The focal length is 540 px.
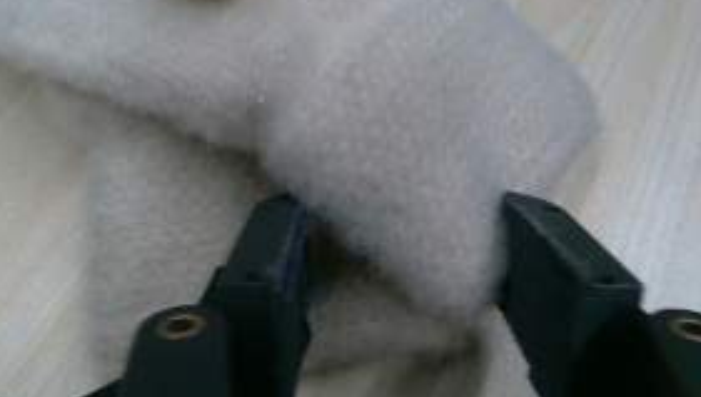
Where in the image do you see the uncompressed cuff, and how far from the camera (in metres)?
(427, 141), 0.091 metres

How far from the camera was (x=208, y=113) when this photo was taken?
4.07 inches

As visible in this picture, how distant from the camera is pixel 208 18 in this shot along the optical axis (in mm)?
116

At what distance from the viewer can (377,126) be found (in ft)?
0.290

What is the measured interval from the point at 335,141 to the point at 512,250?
35 millimetres

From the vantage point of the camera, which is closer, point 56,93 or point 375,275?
point 375,275

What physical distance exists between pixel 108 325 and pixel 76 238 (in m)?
0.040

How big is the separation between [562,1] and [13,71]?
157 mm

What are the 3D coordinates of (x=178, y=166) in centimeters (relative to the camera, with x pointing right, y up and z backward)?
(-3.3, 0.6, -10.5)

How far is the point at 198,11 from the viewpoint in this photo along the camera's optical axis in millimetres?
117

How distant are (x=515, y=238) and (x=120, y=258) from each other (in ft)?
0.228

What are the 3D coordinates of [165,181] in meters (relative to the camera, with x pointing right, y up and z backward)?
(-0.035, 0.003, -0.103)

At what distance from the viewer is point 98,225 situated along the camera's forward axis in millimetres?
102

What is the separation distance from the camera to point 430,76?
0.310ft

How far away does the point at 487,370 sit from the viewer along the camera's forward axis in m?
0.114

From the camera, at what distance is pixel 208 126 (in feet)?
0.327

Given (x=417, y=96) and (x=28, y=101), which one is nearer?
(x=417, y=96)

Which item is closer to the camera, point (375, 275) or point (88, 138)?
point (375, 275)
